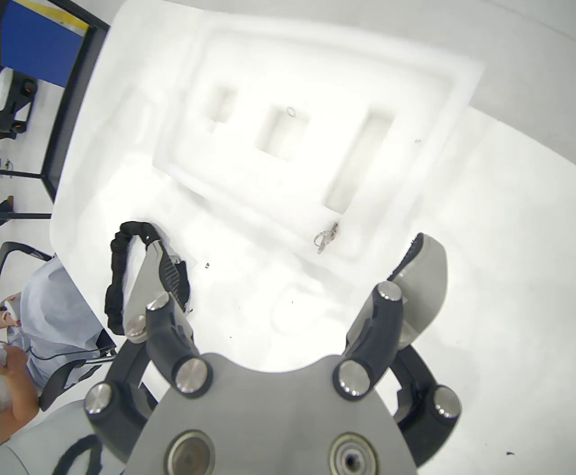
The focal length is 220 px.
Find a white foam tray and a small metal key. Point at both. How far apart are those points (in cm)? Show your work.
White foam tray: pixel (404, 90), depth ≈ 17.5 cm
Small metal key: pixel (325, 236), depth ≈ 20.6 cm
Offset across the image ≈ 13.8 cm
Depth offset = 20.6 - 17.5 = 3.1 cm
Distance = √(offset across the image² + depth offset²) = √(13.8² + 3.1²) = 14.1 cm
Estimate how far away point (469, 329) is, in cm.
18.6
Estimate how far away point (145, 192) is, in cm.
35.8
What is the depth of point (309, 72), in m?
0.210
